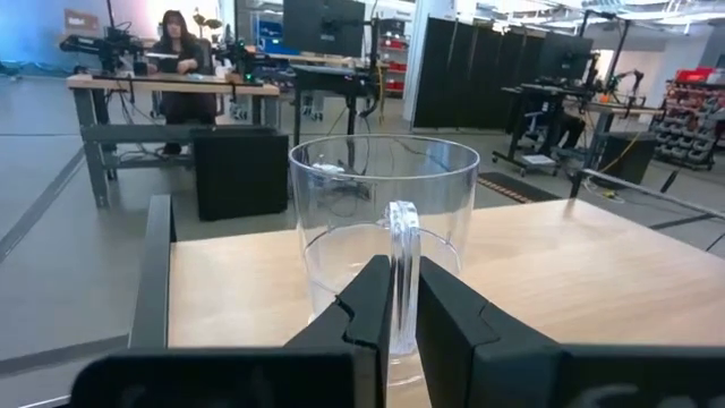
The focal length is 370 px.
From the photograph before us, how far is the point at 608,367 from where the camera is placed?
1.37 inches

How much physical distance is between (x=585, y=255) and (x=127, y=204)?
288.3cm

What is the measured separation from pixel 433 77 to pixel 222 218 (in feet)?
12.303

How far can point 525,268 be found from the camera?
9.64 inches

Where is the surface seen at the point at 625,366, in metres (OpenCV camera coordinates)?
(0.025, 0.015, 0.035)

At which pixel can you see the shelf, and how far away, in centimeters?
(544, 261), 25.6 centimeters

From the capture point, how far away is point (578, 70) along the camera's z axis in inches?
136.09

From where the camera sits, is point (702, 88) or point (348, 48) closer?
point (348, 48)

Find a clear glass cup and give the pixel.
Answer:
(385, 215)

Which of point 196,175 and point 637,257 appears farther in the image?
point 196,175

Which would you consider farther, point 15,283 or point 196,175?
point 196,175

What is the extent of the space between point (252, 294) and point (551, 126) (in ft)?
14.940

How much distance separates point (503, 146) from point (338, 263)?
499.7 cm

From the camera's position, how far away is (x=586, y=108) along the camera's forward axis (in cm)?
385.1

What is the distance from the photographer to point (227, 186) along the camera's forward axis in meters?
2.289

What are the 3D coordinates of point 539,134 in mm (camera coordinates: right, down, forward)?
(2100, -881, 4407)

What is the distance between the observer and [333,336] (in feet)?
0.201

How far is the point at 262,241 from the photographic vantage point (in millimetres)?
243

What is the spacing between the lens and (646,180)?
387.4 centimetres
